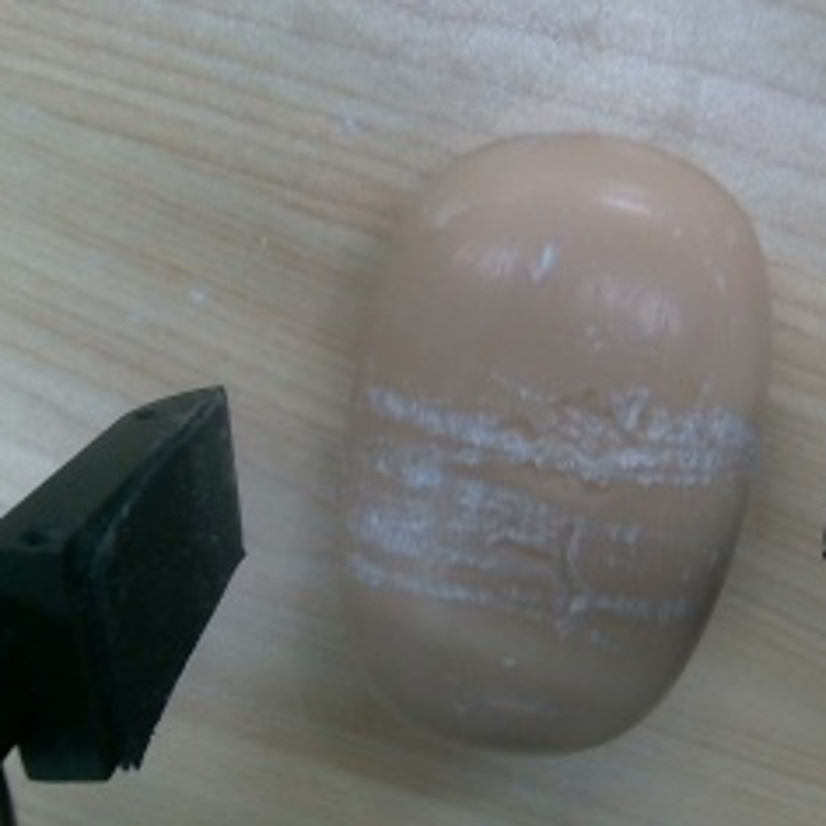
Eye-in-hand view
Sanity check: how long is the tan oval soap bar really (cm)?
roughly 8.5 cm
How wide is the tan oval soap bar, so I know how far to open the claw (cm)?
roughly 5.4 cm
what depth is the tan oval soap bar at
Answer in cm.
roughly 9.5 cm
